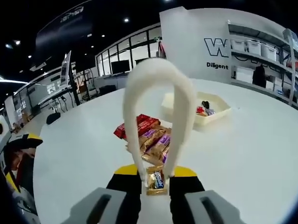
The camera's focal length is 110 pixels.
<question>What depth would a depth sensor at the camera report for the candy bar at (155, 181), in cm? No need to be exact.</question>
<answer>11</answer>
<question>What depth would a depth sensor at the camera report for point (236, 134), in cm? No need to be exact.</question>
<answer>18</answer>
<question>What depth would a depth sensor at the camera report for point (109, 71), in cm? No need to be exact.</question>
<answer>496</answer>
